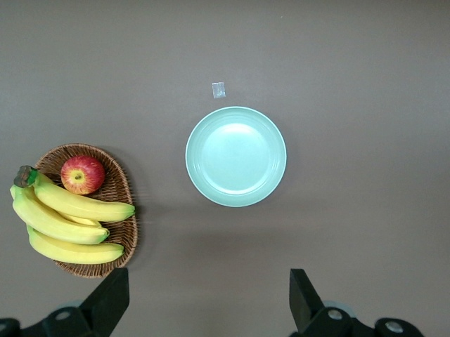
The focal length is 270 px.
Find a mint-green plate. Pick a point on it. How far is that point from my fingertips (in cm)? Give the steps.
Where the fingertips would meet: at (210, 274), depth ≈ 16.4 cm
Mint-green plate: at (237, 155), depth ≈ 55.3 cm
Forward = object depth − fingertip depth = 55.3 − 16.4 = 38.9 cm
Right of the fingertips ≈ 3.1 cm
Down from the fingertips ≈ -9.5 cm
Straight-line distance = √(forward² + right² + down²) = √(38.9² + 3.1² + (-9.5)²) = 40.2 cm
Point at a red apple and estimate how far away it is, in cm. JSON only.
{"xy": [81, 175], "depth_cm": 48.8}
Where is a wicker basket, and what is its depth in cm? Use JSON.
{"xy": [121, 188], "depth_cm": 54.0}
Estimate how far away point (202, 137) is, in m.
0.55
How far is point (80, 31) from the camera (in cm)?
53.7
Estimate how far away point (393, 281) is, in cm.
57.6
